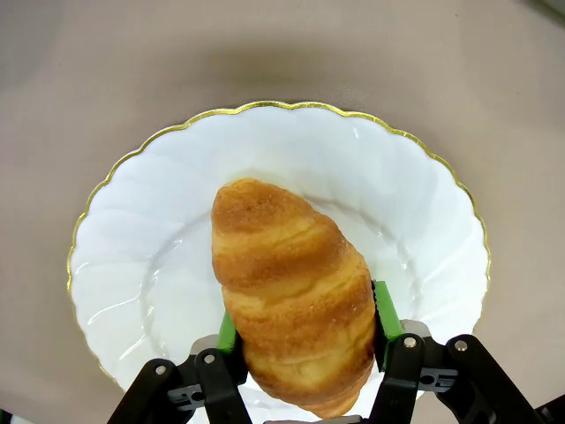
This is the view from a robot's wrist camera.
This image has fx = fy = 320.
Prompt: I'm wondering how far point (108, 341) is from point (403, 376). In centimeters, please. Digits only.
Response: 15.5

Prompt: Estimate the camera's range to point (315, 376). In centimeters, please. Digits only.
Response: 10.7

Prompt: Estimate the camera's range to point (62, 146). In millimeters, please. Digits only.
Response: 124

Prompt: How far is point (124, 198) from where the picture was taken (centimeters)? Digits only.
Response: 12.3

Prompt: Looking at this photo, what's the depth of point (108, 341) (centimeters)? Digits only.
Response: 15.5

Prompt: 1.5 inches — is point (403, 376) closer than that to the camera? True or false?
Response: False.

